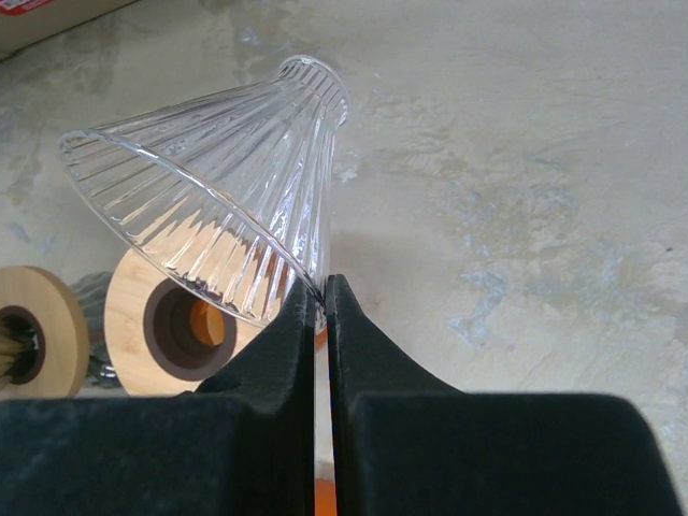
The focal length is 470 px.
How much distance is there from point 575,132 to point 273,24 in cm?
25.6

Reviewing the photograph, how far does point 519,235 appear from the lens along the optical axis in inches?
13.61

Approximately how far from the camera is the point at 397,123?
0.37 meters

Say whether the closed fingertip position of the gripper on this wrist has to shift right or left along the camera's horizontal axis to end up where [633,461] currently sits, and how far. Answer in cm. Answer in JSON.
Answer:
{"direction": "right", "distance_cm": 2.9}

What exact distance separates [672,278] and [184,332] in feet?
1.05

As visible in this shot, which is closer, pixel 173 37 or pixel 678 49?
pixel 678 49

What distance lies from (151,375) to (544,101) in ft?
1.05

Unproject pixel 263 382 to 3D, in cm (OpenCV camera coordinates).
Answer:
(-1.5, 2.3, 8.4)

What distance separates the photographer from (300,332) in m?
0.11

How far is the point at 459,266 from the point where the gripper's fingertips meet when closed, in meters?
0.23

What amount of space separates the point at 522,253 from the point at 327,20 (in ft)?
0.79

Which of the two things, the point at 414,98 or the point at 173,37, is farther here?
the point at 173,37

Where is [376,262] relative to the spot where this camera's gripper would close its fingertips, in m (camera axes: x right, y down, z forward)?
(0.035, -0.024, 0.226)

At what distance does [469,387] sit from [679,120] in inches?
9.09

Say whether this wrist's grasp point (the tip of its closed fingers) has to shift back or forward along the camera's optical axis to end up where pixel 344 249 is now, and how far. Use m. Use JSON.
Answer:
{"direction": "forward", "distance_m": 0.233}

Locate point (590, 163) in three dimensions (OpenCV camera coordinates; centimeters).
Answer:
(17.1, -6.5, 33.3)

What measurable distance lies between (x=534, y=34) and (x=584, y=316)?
204mm

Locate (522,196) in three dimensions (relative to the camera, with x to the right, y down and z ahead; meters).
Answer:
(0.129, -0.045, 0.345)

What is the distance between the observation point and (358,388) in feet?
0.26

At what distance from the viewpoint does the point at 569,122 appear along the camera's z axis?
33.6cm

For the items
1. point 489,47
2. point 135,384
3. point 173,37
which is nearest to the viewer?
point 135,384

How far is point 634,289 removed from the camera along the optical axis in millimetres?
326

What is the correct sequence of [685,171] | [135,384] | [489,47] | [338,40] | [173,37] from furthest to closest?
[173,37]
[338,40]
[489,47]
[685,171]
[135,384]

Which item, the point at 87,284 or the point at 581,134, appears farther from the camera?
the point at 87,284

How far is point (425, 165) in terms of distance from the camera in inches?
14.29

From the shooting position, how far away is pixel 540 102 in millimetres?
341

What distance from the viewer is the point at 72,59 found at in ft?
1.49
